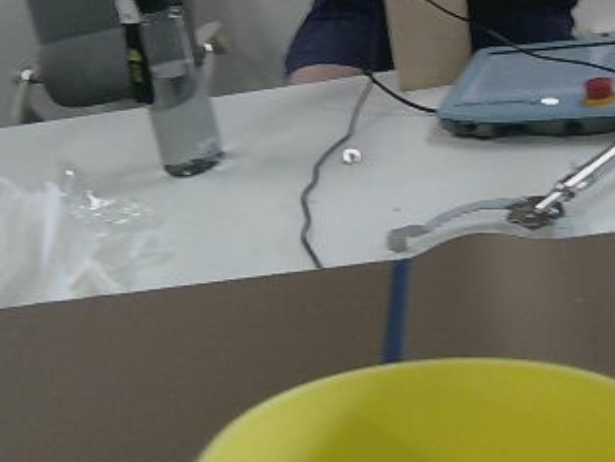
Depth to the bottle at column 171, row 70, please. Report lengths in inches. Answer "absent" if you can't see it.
33.5

